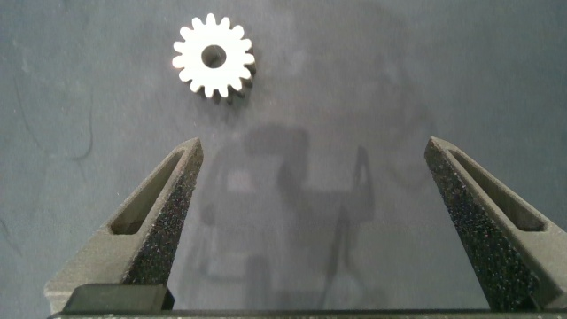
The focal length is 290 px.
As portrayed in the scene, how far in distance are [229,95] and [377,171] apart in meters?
0.127

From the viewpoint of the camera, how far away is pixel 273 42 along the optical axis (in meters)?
0.211

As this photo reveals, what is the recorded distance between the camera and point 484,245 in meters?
0.086

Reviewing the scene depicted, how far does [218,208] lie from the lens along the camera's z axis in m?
0.217

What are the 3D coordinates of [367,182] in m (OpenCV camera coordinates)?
(0.062, 0.017, 0.225)

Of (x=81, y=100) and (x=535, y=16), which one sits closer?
(x=81, y=100)

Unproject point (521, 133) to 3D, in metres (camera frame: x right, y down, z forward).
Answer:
(0.190, -0.022, 0.232)

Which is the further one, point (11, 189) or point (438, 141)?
point (11, 189)

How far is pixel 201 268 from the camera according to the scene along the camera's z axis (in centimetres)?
22.0

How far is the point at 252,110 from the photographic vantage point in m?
0.214

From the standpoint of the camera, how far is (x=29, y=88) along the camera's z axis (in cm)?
20.0

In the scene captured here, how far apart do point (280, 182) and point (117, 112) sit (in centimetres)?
12.9

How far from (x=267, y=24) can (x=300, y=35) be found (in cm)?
2.5

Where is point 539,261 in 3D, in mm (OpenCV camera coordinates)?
(60, 24, 68)

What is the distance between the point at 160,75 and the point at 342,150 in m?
0.144

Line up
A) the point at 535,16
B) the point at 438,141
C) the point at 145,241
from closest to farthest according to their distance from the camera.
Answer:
1. the point at 145,241
2. the point at 438,141
3. the point at 535,16

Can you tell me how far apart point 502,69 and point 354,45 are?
0.122 m

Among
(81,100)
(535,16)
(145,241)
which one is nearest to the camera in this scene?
(145,241)

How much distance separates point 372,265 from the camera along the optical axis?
0.757 feet

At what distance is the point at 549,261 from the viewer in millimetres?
68

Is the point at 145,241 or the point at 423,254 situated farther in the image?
the point at 423,254

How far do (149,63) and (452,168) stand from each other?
202mm

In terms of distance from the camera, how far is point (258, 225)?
0.221m
